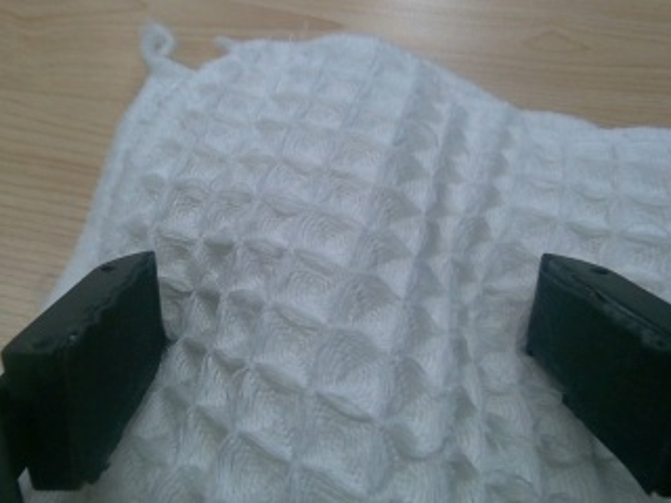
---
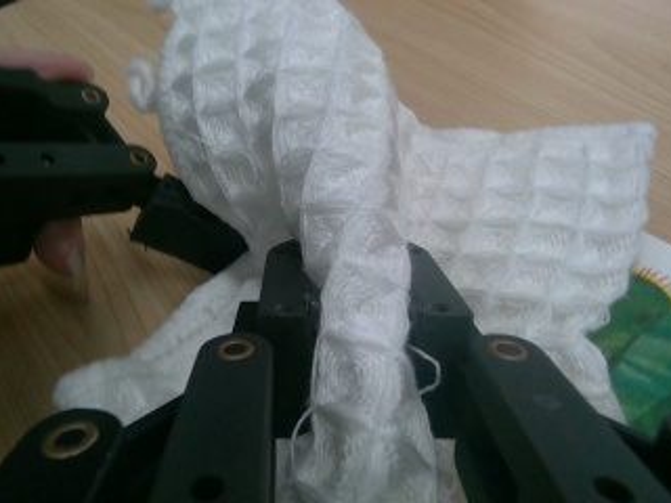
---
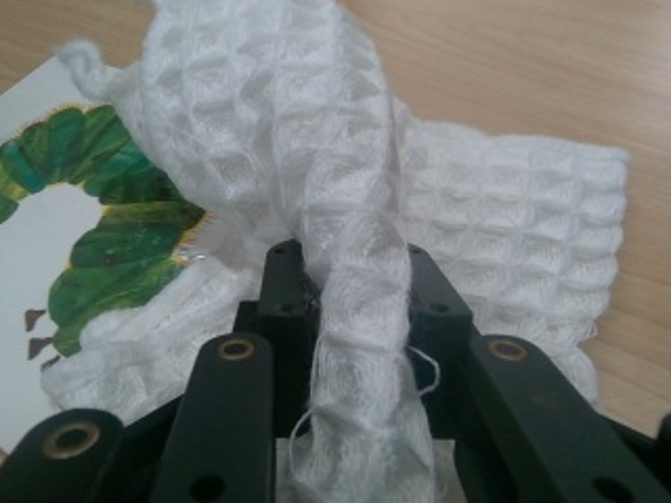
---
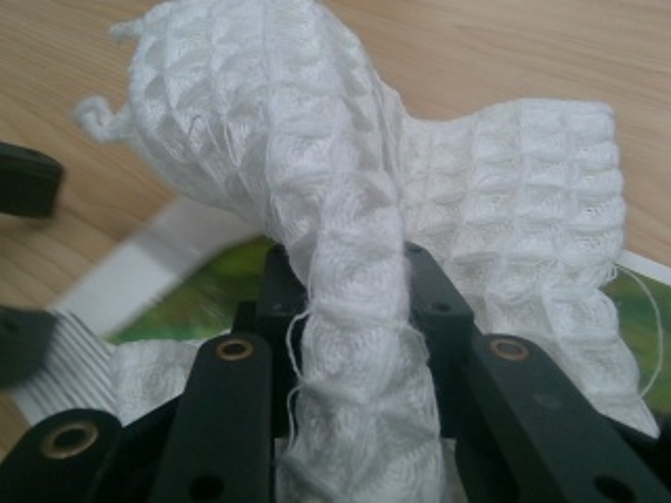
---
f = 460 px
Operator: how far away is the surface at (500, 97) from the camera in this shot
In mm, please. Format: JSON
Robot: {"estimate_mm": 181}
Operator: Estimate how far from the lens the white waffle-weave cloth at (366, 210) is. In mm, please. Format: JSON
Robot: {"estimate_mm": 80}
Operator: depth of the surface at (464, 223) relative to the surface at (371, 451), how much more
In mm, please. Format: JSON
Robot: {"estimate_mm": 45}
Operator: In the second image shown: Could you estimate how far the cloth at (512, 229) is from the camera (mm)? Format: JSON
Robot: {"estimate_mm": 112}
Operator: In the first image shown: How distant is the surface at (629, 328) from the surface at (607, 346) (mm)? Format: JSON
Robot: {"estimate_mm": 5}
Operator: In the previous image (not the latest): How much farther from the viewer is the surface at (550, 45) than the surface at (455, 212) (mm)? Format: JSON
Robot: {"estimate_mm": 73}
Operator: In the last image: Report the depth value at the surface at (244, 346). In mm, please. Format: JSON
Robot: {"estimate_mm": 70}
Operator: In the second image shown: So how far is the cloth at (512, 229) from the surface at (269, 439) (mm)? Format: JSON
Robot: {"estimate_mm": 83}
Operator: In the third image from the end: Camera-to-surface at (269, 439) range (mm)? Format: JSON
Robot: {"estimate_mm": 52}
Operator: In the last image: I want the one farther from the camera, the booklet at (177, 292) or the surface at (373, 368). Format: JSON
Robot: {"estimate": "booklet at (177, 292)"}
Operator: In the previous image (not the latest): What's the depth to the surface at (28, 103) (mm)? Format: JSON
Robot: {"estimate_mm": 181}
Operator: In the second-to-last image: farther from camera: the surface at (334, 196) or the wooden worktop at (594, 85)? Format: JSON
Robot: {"estimate": "wooden worktop at (594, 85)"}
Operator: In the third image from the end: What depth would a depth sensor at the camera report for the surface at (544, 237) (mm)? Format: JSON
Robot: {"estimate_mm": 109}
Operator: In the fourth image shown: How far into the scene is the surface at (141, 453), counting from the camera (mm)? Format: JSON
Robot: {"estimate_mm": 59}
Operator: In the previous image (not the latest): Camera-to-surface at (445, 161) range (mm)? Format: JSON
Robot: {"estimate_mm": 134}
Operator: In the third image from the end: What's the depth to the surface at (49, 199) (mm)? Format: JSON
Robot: {"estimate_mm": 104}
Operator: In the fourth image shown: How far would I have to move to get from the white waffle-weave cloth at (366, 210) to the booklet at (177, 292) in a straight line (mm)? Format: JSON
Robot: {"estimate_mm": 72}
